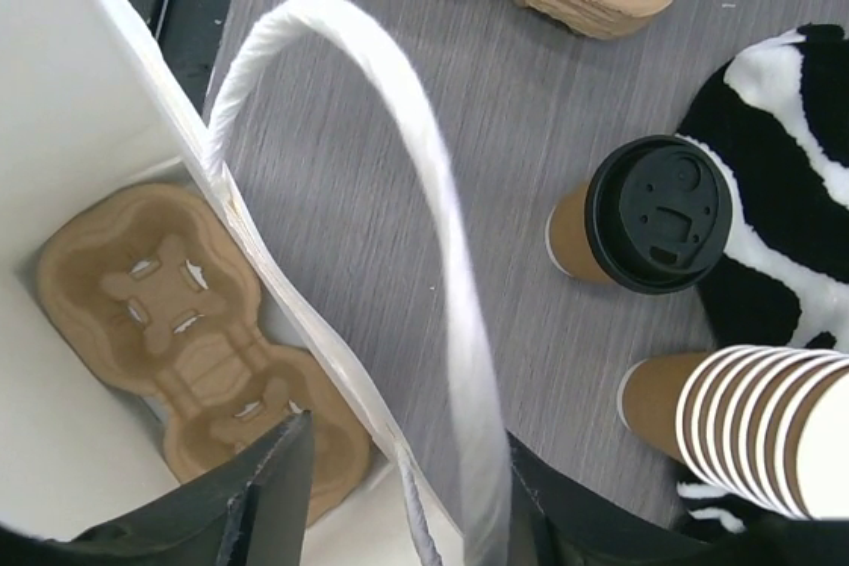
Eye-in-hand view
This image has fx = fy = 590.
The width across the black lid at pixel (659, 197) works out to 8.2 cm.
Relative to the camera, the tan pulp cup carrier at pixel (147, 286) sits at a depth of 34.7 cm.
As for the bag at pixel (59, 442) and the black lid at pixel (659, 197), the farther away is the black lid.
